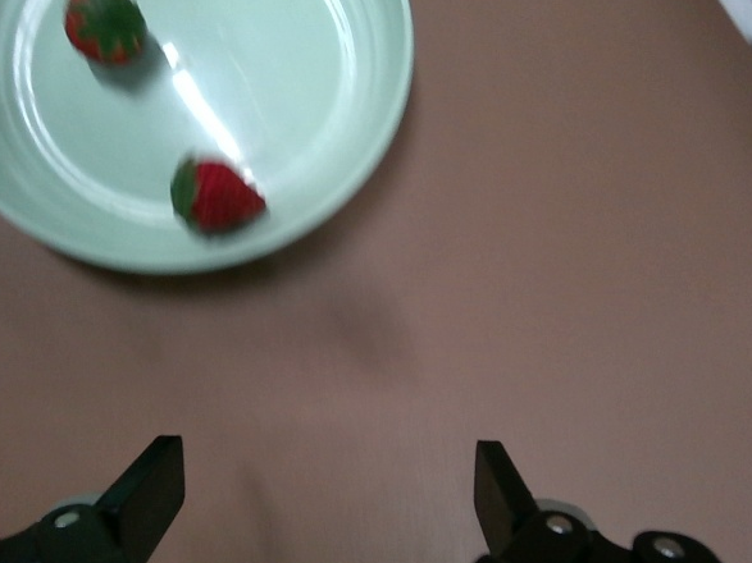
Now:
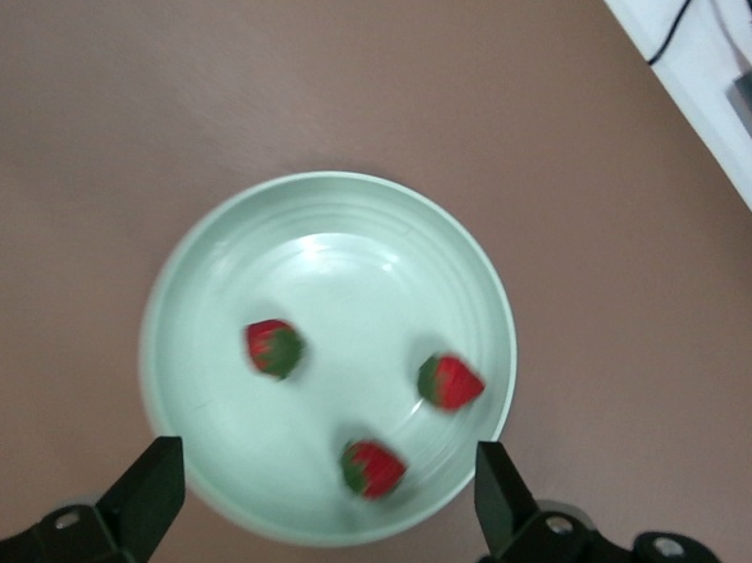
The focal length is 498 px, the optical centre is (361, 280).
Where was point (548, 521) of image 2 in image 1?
on the gripper
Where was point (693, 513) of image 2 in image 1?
[632, 310]
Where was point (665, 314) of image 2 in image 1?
[603, 70]
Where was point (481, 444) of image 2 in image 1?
on the gripper
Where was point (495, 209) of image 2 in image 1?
out of view
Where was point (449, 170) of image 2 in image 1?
out of view
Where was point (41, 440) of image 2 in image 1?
out of view
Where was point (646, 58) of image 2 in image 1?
out of view
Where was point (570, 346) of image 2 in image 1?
[489, 93]
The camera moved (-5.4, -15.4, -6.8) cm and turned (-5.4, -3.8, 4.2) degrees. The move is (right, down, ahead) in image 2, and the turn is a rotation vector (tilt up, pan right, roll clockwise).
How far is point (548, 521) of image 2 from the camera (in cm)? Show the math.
Same point in image 1: it moves with the camera, so can't triangulate
Depth ~ 10.5 cm
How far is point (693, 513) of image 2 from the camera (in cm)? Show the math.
Same point in image 1: (632, 310)
Lens distortion: small
With the camera's turn undone = (632, 310) rotated by (5.4, 3.8, -4.2) degrees = (676, 241)
Shift in y = 241 - 513 = -272 px
Pixels from centre = 241 - 280 = -39 px
Depth = (focal length * move down - pixels from centre * move ahead) / shift = (498 * (-15.4) - (-39) * (-6.8)) / (-272) = (-7669.2 - 265.2) / (-272) = -7934.4 / (-272) = 29.2 cm
